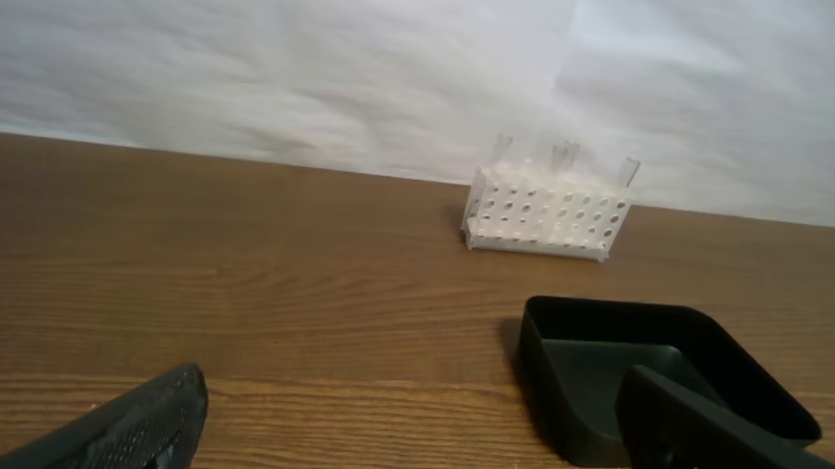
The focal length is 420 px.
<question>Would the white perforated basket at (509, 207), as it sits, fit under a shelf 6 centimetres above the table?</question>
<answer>No.</answer>
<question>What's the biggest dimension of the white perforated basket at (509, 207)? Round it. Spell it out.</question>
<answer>Eighteen centimetres.</answer>
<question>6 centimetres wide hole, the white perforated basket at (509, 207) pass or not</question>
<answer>No.</answer>
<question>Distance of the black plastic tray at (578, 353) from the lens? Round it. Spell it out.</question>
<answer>Thirty-seven centimetres.</answer>
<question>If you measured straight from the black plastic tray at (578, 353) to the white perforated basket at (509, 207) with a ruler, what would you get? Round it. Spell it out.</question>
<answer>Eighteen centimetres.</answer>
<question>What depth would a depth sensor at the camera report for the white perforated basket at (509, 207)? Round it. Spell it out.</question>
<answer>Forty-eight centimetres.</answer>
